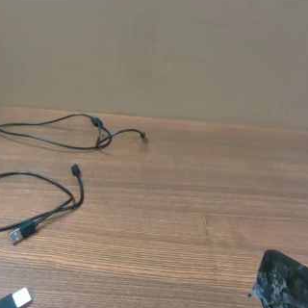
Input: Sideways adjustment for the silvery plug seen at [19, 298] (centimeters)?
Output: Should be 8.0cm left.
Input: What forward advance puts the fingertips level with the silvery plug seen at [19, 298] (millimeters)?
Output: It's 112mm.
